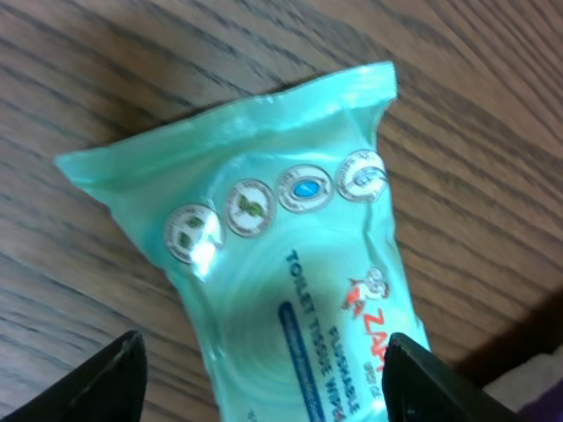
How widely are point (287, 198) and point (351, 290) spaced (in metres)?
0.032

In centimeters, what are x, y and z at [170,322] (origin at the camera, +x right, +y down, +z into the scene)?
(-3.6, 3.6, 12.7)

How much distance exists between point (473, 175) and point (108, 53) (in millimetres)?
129

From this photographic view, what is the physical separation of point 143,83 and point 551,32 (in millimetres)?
143

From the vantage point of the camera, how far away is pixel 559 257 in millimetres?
174

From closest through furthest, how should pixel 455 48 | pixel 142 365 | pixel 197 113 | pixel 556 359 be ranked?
pixel 142 365, pixel 197 113, pixel 455 48, pixel 556 359

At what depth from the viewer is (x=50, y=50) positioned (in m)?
0.099

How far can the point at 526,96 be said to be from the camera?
14.9cm

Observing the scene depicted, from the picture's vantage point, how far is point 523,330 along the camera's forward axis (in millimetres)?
178

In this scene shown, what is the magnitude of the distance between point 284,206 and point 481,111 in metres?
0.086

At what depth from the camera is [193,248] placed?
10.6 cm

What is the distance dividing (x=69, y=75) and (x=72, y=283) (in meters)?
0.059

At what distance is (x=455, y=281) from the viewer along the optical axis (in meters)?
0.159

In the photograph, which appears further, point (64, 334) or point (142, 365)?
point (64, 334)

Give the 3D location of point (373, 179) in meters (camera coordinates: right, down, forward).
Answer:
(0.027, -0.009, 0.117)

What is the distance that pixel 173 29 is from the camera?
0.107m

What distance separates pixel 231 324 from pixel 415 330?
77 millimetres

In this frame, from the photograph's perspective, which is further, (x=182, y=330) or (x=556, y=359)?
(x=556, y=359)

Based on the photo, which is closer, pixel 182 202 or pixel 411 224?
pixel 182 202

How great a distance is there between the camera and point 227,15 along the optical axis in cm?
11.1

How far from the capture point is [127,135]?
0.110 m

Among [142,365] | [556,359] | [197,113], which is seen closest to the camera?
[142,365]

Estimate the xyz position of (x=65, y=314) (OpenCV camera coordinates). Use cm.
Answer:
(-6.5, 3.1, 11.6)
